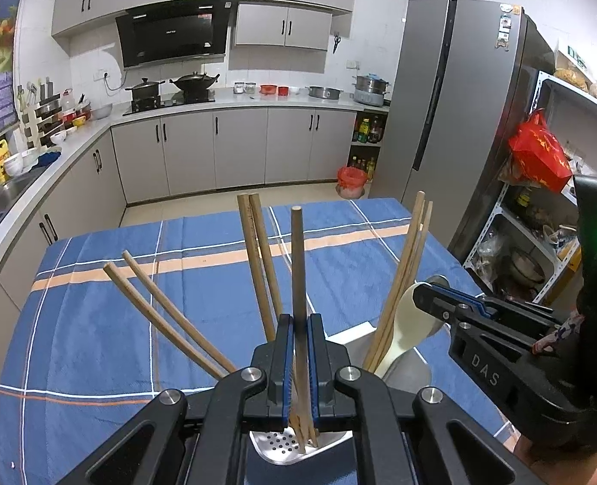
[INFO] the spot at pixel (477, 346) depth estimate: 0.089 m
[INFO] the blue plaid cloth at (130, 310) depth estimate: 0.300 m
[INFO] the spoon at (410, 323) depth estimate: 0.202 m
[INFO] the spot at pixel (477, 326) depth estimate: 0.108 m
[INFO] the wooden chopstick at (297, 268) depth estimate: 0.116 m
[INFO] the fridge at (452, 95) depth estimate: 1.143 m
